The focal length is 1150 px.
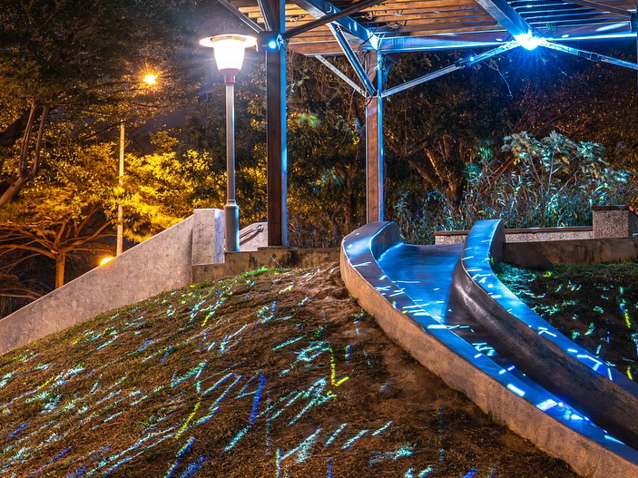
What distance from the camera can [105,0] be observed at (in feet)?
79.8

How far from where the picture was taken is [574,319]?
38.3 feet

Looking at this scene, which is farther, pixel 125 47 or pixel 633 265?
pixel 125 47

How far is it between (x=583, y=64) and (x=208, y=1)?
31.6ft

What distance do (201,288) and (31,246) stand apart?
75.4 feet

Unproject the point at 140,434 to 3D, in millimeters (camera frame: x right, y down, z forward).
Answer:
(-1535, 1689, 10088)

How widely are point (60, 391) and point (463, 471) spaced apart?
4.86m

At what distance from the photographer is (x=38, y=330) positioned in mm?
17236

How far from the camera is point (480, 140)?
2805 centimetres

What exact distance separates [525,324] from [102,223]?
2787 cm

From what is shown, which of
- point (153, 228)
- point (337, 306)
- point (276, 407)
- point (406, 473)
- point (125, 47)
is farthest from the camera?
point (153, 228)

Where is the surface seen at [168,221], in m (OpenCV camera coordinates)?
(-3.70, -0.41, 29.20)

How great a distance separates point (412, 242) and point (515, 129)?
35.9 ft

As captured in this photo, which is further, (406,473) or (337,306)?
(337,306)

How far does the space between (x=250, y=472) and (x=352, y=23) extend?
10.2 meters

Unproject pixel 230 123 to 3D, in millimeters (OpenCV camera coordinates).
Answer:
(-1127, -1491, 15304)

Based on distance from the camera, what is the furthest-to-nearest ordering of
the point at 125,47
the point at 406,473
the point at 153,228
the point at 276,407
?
the point at 153,228, the point at 125,47, the point at 276,407, the point at 406,473

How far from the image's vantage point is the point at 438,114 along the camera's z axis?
27.6m

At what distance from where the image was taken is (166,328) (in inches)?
522

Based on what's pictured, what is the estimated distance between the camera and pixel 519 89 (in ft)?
94.8

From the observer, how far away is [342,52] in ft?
60.3

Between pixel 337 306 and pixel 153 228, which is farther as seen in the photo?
pixel 153 228

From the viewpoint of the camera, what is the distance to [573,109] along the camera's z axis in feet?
95.0
